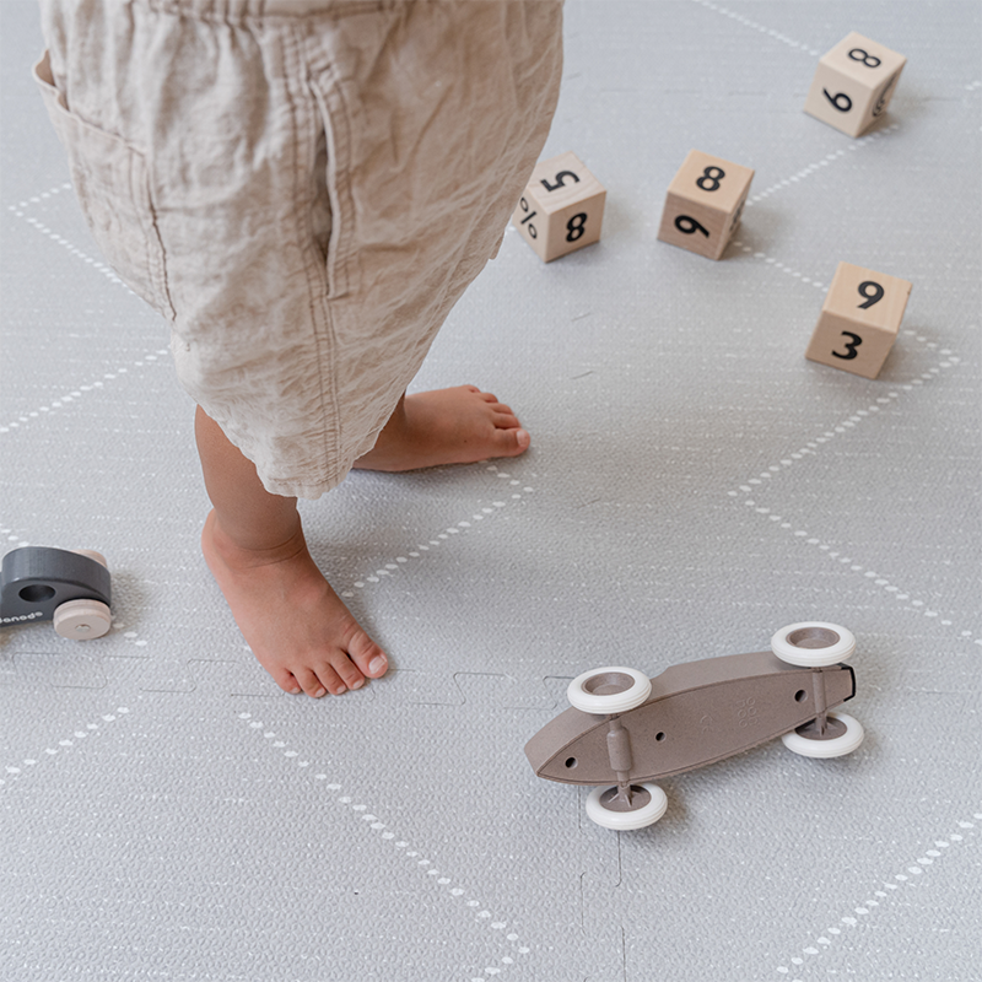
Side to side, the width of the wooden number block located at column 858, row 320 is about 5.0 centimeters.
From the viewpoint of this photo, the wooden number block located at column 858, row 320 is 91.8 centimeters away.
